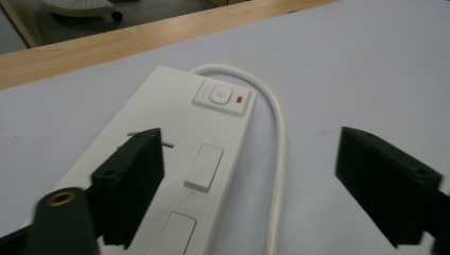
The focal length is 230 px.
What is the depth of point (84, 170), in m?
0.126
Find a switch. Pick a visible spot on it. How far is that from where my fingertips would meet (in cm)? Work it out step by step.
Where the fingertips would meet: at (244, 142), depth ≈ 11.4 cm
Switch: at (202, 171), depth ≈ 13.0 cm
Ahead = object depth − fingertip depth = 13.0 − 11.4 = 1.6 cm
Right of the fingertips ≈ -2.3 cm
Down from the fingertips ≈ 1.7 cm
Total distance = √(ahead² + right² + down²) = √(1.6² + (-2.3)² + 1.7²) = 3.3 cm
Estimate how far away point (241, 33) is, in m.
0.275
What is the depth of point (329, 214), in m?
0.146
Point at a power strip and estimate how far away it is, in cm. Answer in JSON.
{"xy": [201, 107], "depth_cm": 16.2}
